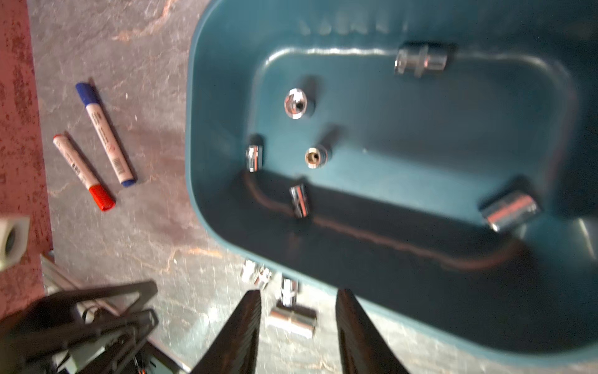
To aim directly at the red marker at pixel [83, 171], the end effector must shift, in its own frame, down.
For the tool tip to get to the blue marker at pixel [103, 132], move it 25.8 cm left, 1.9 cm up and 21.4 cm forward.
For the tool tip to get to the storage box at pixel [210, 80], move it 6.3 cm left, 8.2 cm up and 10.7 cm forward.
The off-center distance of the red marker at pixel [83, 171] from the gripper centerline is 32.1 cm left.
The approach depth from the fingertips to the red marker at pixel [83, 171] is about 22.4 cm.
